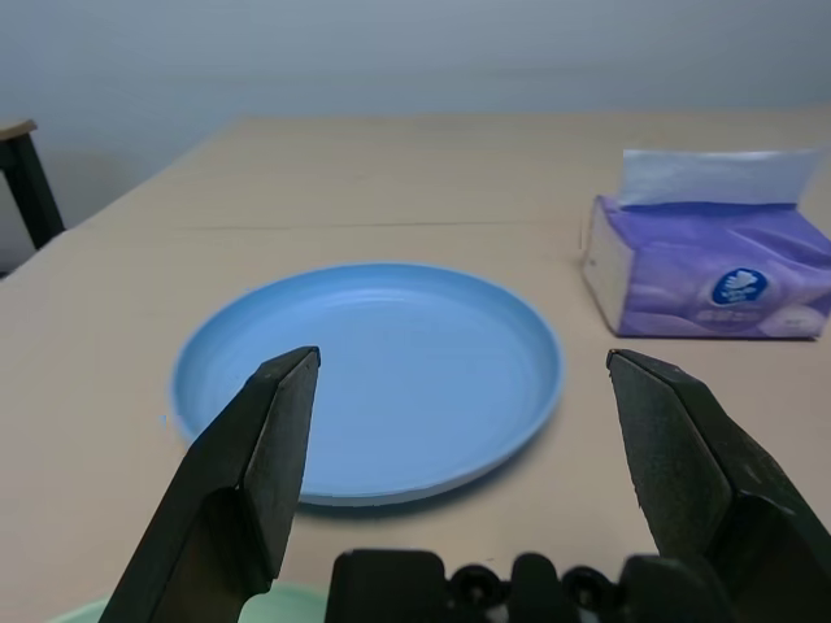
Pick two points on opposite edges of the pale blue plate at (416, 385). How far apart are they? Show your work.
Real size: about 17.6 cm
Endpoints: (172, 385), (562, 385)
Size in the image = 562 - 172 = 390 px
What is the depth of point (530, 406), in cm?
23.4
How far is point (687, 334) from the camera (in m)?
0.293
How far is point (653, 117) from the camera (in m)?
0.941
